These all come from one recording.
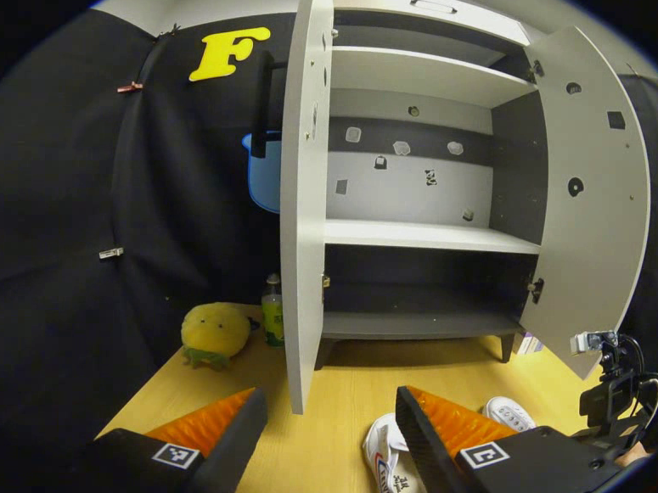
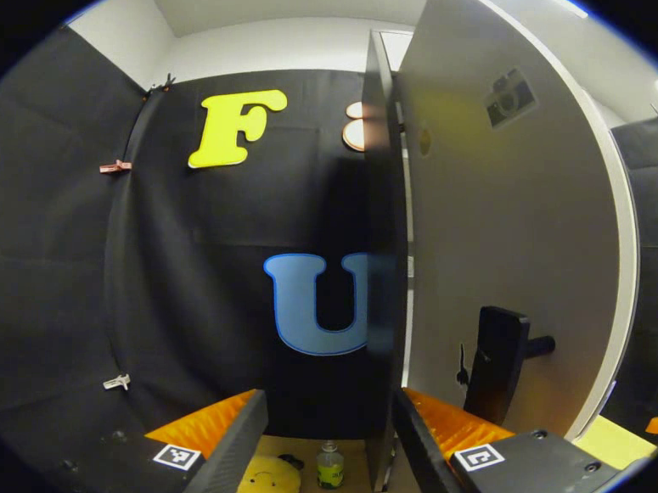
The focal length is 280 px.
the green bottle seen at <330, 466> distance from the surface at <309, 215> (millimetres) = 664
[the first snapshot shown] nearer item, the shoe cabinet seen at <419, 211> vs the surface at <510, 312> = surface at <510, 312>
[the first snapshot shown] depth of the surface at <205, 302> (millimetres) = 855
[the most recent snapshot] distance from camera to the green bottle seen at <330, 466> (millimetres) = 378
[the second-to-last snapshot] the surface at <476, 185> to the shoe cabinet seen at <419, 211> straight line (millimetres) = 204
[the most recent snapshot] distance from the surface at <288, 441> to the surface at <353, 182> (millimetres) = 850
